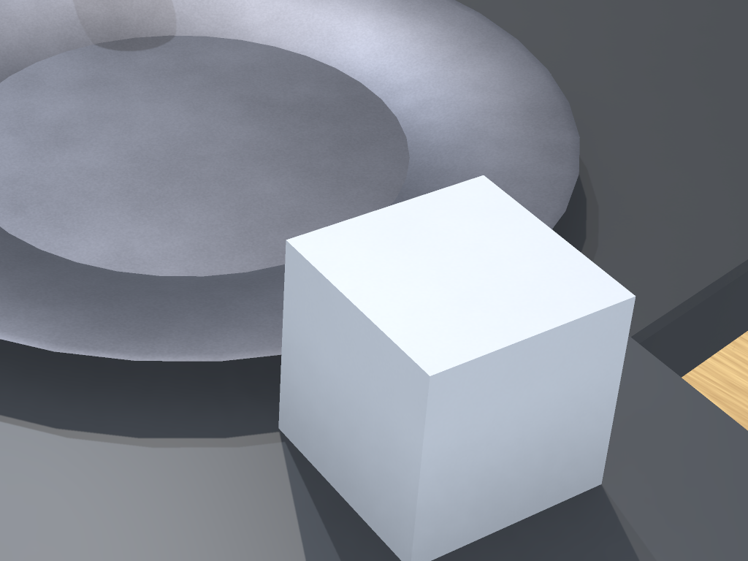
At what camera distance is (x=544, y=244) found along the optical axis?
0.418m

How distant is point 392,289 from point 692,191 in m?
0.175

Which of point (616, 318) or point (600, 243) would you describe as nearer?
point (616, 318)

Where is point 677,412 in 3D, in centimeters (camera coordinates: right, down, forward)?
(7.7, 3.4, 46.1)

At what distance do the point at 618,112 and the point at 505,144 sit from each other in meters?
0.059

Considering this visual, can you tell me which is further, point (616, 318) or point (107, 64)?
point (107, 64)

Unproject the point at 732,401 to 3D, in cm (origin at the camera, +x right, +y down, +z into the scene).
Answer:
(28.4, 9.6, 143.4)

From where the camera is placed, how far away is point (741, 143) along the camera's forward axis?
22.47 inches

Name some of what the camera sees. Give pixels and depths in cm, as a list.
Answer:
- cube (450, 365): 38.0 cm

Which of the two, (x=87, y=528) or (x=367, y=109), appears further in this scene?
(x=367, y=109)

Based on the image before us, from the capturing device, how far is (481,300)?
1.309ft

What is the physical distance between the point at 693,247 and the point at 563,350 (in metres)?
0.135

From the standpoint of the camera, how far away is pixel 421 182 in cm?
53.0

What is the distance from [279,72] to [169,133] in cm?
5.1

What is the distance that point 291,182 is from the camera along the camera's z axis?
1.736 ft

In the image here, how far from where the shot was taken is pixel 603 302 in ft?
1.317

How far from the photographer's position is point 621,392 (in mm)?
466

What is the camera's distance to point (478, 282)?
40.4cm
